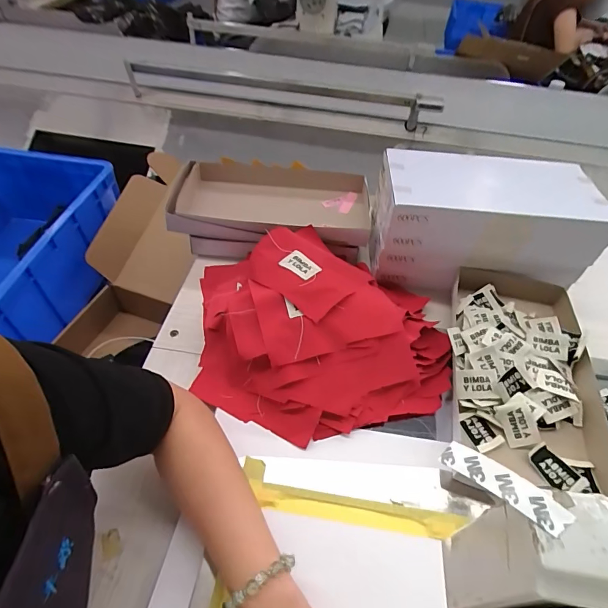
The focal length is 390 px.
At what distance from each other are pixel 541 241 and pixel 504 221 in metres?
0.070

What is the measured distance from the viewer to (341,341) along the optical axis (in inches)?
18.23

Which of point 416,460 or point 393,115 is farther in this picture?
point 393,115

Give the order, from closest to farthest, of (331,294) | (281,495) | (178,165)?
1. (281,495)
2. (331,294)
3. (178,165)

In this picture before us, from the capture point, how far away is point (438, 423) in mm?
462

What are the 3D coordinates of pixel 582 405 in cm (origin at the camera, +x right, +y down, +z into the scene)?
(33.1, 12.0, 46.1)

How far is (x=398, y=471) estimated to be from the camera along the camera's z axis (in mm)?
428

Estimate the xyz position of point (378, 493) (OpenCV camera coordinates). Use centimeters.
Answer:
(7.9, 20.0, 40.9)

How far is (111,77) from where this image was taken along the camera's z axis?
109.3 centimetres

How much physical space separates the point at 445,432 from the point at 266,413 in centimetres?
21.1

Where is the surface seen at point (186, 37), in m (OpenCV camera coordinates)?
(-0.422, -0.958, 1.392)

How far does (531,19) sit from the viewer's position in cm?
198.0

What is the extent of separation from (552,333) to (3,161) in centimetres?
114.1

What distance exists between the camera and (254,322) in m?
0.464

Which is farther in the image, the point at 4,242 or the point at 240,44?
the point at 240,44

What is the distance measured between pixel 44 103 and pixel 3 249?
1.412ft

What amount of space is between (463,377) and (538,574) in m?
0.330

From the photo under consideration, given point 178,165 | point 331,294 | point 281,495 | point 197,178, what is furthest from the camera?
point 178,165

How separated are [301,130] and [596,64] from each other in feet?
5.513

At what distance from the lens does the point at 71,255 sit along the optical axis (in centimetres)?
79.1

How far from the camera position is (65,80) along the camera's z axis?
108.9cm

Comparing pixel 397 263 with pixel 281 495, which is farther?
pixel 397 263

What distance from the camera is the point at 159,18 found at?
151.6cm
